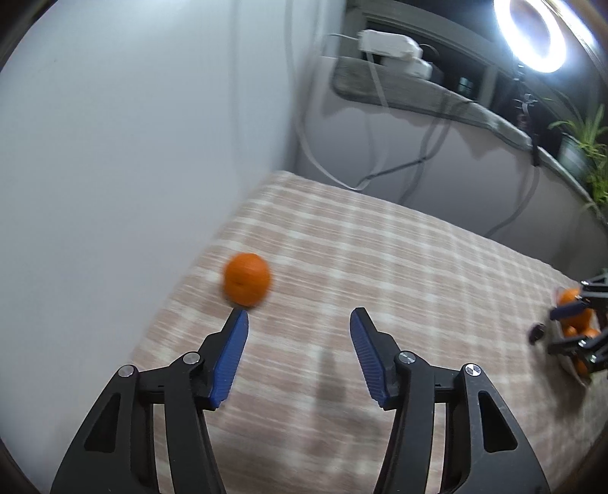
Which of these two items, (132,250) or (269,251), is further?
(269,251)

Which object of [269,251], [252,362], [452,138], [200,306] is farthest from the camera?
[452,138]

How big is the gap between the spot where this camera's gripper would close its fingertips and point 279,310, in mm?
44

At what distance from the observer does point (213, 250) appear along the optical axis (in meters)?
0.20

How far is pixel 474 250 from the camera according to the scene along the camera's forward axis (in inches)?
10.17

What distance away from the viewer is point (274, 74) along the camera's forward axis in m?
0.22

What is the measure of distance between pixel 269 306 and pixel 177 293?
75 mm

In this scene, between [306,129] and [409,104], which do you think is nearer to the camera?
[409,104]

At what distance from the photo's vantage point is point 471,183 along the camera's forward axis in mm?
378

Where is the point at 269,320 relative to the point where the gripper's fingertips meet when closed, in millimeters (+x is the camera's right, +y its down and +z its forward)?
(-21, 15, 33)

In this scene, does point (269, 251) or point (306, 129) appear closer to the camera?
point (269, 251)

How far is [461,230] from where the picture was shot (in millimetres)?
289

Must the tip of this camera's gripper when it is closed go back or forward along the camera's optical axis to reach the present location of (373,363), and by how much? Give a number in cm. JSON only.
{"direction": "back", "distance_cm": 5.1}

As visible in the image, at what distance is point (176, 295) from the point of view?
164 mm

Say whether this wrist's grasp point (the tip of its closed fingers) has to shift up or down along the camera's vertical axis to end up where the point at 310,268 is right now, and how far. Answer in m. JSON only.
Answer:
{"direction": "up", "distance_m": 0.021}

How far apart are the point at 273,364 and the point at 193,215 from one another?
0.13 m

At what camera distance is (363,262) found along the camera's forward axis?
0.709 feet

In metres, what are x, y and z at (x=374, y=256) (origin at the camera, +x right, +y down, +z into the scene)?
(0.075, 0.004, 0.225)

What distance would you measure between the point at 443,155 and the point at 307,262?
376 mm

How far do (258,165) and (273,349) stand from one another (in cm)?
21.9

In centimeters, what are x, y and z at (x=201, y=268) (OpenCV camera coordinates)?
(-8.4, 1.4, 18.7)

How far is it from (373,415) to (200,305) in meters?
0.14

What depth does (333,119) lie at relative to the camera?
15.25 inches

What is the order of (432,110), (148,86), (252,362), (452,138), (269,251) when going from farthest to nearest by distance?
(452,138), (432,110), (269,251), (252,362), (148,86)

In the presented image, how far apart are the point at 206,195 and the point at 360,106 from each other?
0.34 meters

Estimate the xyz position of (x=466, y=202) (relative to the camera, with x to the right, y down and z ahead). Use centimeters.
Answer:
(36.5, -11.0, 40.9)

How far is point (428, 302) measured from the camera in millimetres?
189
